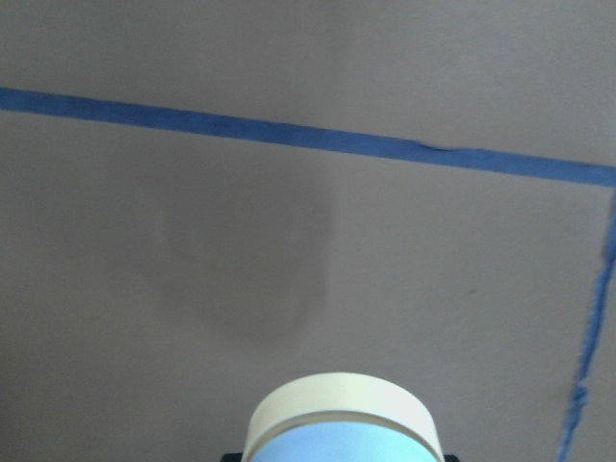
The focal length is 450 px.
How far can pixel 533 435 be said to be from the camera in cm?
24.4

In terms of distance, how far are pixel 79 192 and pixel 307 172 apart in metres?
0.112

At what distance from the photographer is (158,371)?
0.230 meters

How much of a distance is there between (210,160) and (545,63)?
17.2 cm

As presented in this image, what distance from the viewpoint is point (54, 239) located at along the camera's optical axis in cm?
22.0

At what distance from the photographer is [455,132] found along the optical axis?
0.223 metres

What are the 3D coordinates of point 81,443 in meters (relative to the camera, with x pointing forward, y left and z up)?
(0.232, 0.118, -0.109)

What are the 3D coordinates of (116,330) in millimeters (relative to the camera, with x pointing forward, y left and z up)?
(226, 97, -49)

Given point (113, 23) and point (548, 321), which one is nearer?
point (113, 23)

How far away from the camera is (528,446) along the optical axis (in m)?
0.244

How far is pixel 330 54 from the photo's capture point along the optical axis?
0.708 ft

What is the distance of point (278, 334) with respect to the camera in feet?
0.754

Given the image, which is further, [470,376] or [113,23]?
[470,376]

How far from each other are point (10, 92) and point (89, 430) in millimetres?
173

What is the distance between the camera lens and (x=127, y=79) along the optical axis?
0.700ft

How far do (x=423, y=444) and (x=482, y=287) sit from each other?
0.425 feet

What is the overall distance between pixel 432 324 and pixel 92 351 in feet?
0.573

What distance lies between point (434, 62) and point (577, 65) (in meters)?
0.073

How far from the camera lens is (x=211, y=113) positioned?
0.217m

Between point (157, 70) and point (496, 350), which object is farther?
point (496, 350)

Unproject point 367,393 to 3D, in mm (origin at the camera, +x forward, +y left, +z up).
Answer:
(126, -16, -45)
